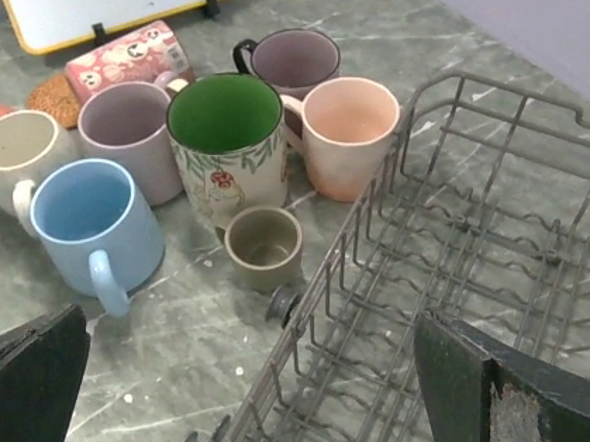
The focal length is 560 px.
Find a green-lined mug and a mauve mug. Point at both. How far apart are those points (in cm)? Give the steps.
Green-lined mug: at (224, 120), depth ≈ 53.9 cm
Mauve mug: at (124, 118), depth ≈ 57.0 cm
Difference across the image ≈ 10.6 cm
Depth difference = 57.0 - 53.9 = 3.1 cm
Distance = √(difference across the image² + depth difference²) = √(10.6² + 3.1²) = 11.0 cm
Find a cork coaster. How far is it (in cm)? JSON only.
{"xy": [52, 97], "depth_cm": 65.9}
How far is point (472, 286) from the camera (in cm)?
48.7
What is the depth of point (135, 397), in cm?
46.0
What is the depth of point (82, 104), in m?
0.578
